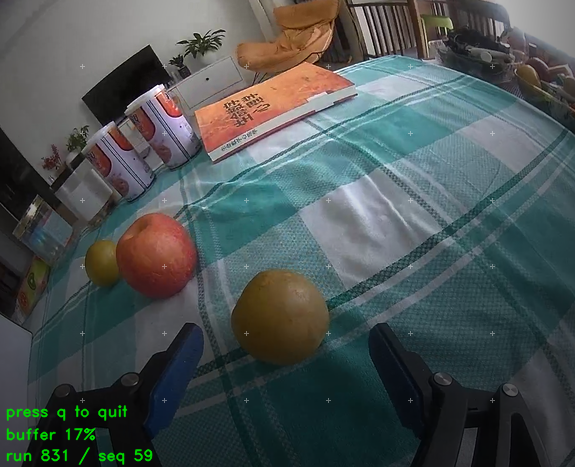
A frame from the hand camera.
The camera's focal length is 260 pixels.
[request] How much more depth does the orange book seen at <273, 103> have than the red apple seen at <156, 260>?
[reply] Estimated 13.7 cm.
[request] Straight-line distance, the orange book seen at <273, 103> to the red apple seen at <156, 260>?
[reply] It's about 24.3 cm.
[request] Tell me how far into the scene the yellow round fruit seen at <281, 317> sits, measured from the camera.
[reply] The camera is 10.8 cm from the yellow round fruit seen at <281, 317>.
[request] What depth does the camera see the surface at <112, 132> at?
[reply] 27.7 cm, roughly.
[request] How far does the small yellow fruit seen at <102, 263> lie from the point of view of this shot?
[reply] Looks like 21.5 cm.
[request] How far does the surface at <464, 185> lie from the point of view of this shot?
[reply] About 16.0 cm from the camera.
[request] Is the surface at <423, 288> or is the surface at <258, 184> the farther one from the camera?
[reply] The more distant is the surface at <258, 184>.
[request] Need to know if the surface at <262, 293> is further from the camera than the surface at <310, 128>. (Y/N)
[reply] N
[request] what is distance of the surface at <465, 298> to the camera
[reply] 11.6 cm, roughly.
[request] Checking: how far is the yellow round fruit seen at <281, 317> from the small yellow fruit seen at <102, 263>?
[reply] It comes to 21.6 cm.
